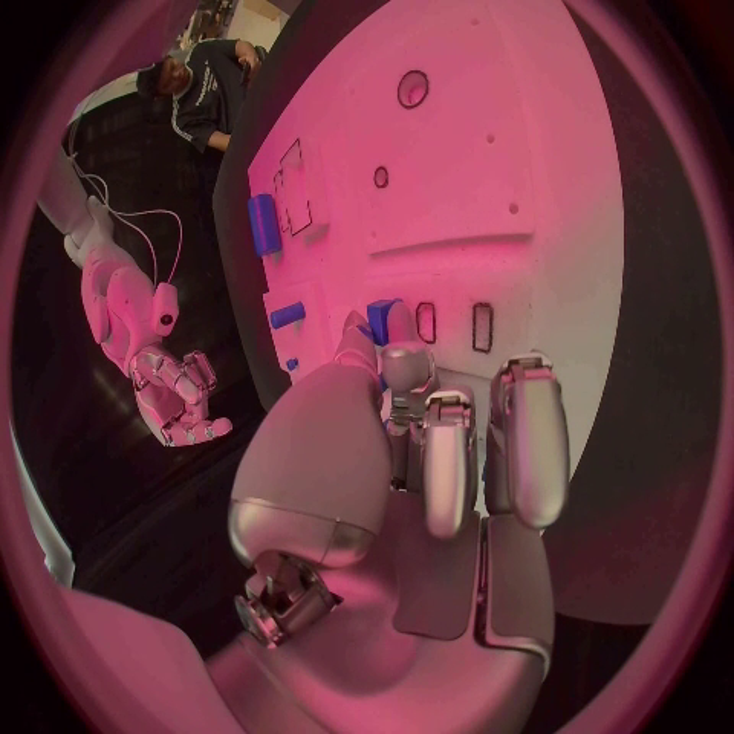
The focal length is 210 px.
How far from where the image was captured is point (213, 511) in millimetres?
566

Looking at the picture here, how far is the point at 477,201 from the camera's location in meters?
0.09

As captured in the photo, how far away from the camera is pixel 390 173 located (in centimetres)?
11.3

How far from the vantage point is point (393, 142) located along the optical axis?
4.08 inches

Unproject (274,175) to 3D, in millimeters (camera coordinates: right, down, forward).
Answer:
(-121, -192, 201)

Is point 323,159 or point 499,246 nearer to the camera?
point 499,246

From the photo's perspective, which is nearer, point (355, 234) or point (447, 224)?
point (447, 224)

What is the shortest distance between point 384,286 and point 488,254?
7.5 centimetres

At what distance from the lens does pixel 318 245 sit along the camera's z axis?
189mm

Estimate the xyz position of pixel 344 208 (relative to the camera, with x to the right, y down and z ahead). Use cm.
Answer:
(-2.2, -10.6, 15.4)

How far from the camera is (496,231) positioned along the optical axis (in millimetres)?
87

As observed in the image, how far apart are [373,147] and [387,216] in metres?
0.04

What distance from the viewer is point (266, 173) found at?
209mm

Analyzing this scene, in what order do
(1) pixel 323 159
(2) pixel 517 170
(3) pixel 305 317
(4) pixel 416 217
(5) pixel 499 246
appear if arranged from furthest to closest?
(3) pixel 305 317 > (1) pixel 323 159 > (4) pixel 416 217 > (5) pixel 499 246 > (2) pixel 517 170

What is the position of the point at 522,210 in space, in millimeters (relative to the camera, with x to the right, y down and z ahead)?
(73, -61, 75)

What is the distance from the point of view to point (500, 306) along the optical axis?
0.10 m

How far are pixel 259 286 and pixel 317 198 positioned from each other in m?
0.22

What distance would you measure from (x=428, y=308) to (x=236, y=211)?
411mm

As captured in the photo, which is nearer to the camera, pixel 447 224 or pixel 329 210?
pixel 447 224

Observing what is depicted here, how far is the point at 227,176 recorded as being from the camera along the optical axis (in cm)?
30.6

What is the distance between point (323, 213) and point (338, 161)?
1.56 inches

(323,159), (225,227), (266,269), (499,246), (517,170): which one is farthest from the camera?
(225,227)

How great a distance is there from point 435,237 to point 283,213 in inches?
7.13
